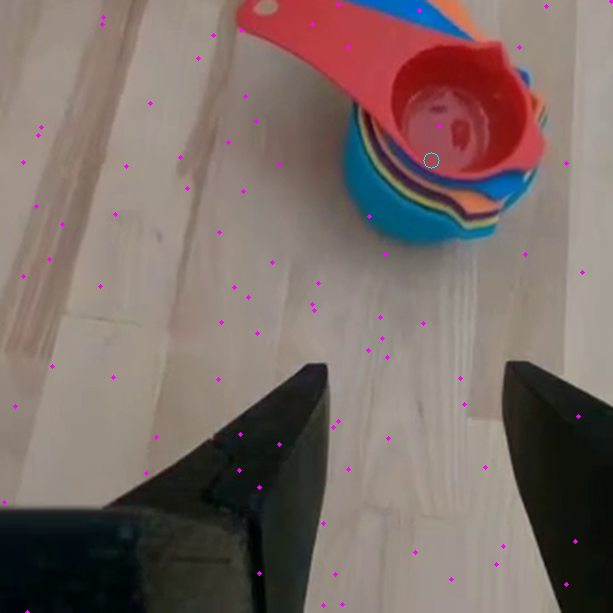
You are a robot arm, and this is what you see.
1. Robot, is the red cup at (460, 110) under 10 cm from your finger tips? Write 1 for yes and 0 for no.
0
